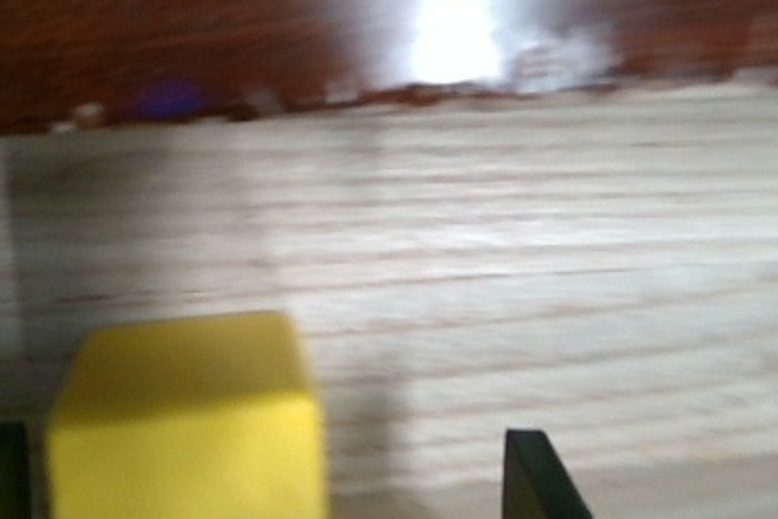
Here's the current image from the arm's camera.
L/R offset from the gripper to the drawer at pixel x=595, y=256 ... 0.079 m right
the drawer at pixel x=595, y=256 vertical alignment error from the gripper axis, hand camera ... 0.029 m up
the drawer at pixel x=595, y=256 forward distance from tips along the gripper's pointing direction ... 0.044 m
